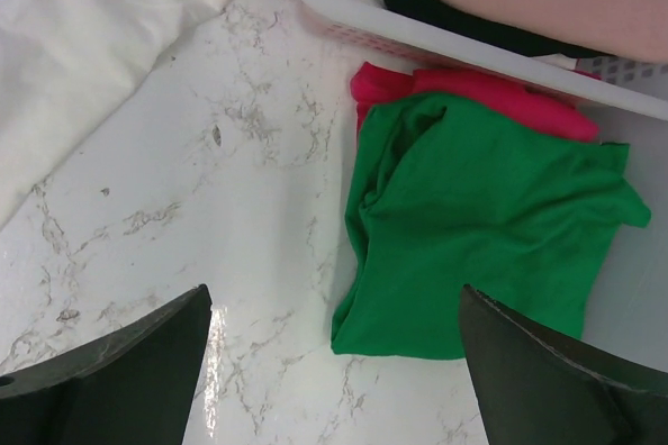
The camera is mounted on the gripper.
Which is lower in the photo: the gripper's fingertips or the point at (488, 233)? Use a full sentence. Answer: In the photo, the gripper's fingertips appear lower than the point at (488, 233).
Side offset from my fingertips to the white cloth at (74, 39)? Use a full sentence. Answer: Taken left-right from the claw, the white cloth at (74, 39) is located 6.4 in to the left.
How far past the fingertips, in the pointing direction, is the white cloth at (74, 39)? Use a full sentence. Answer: Depth-wise, along the approach, the white cloth at (74, 39) lies in front of the fingers by 7.5 in.
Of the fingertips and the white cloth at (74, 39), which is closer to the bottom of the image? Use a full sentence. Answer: The fingertips are closer to the bottom edge than the white cloth at (74, 39).
